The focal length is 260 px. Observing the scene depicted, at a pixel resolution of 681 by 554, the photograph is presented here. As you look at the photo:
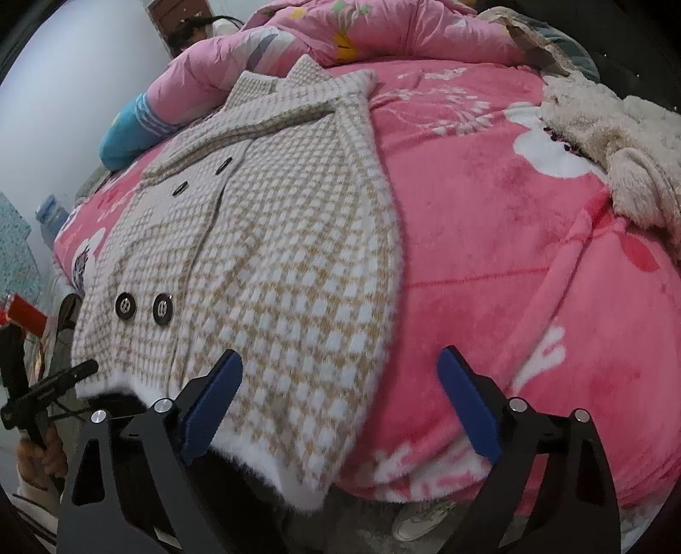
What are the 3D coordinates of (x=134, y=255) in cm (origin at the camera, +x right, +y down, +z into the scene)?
(-21.5, -2.8, 21.5)

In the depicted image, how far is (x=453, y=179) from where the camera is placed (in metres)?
0.168

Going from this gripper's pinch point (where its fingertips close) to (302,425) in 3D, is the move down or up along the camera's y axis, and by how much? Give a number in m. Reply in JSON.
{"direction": "down", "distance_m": 0.027}

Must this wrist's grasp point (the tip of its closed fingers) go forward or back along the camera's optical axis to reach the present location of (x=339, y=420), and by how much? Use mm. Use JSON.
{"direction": "back", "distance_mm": 29}

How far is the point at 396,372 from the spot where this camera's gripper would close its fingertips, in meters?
0.030

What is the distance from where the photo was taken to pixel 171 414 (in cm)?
6.0

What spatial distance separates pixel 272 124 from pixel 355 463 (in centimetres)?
33.3

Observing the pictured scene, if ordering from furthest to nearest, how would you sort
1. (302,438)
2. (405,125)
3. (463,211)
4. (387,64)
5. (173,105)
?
1. (173,105)
2. (387,64)
3. (405,125)
4. (463,211)
5. (302,438)

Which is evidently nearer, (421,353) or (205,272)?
(421,353)

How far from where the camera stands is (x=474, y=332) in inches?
4.54

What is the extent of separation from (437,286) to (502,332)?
4.3 centimetres

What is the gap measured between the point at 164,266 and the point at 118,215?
274 mm

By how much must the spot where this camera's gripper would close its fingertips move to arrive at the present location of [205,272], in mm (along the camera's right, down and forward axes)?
(-94, -43, 39)

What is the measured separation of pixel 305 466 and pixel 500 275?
0.136 m

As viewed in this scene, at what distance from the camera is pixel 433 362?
0.114 metres

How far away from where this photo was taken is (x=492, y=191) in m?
0.157

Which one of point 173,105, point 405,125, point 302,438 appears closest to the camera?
point 302,438

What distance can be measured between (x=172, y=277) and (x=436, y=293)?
0.187 metres

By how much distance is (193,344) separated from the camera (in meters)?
0.139

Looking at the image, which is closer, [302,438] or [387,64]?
[302,438]

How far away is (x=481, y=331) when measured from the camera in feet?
0.374

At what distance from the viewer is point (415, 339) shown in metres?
0.123

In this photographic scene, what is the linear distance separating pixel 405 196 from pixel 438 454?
157 millimetres

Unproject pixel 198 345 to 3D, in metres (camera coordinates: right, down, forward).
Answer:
(-0.084, 0.038, 0.138)

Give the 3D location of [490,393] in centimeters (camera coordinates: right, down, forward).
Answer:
(5.1, 3.7, 7.2)

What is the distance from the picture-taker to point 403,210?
16.6 centimetres

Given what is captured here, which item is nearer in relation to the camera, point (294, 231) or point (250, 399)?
point (250, 399)
